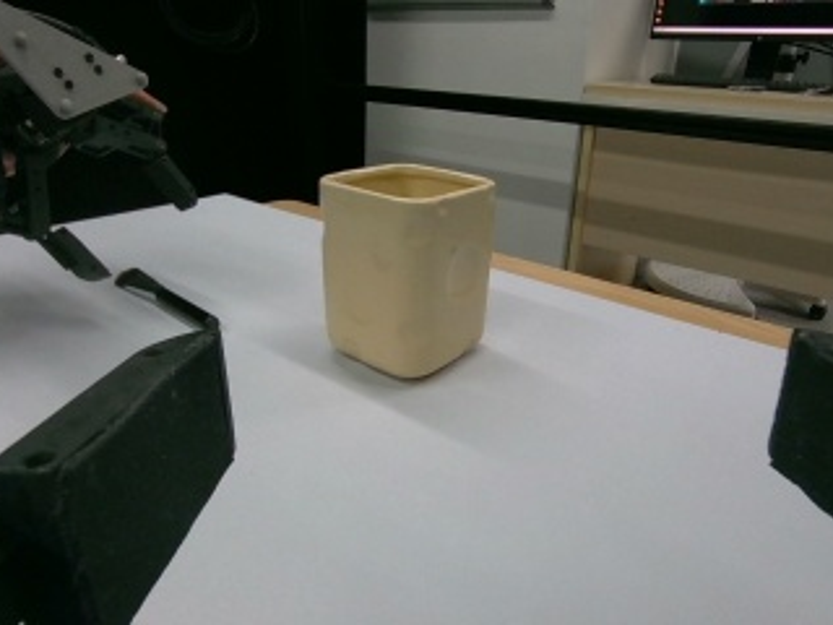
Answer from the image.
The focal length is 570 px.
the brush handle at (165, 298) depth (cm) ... 40.6
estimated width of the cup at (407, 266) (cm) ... 9.6
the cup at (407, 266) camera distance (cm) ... 29.4
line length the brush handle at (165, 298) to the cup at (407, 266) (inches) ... 8.5
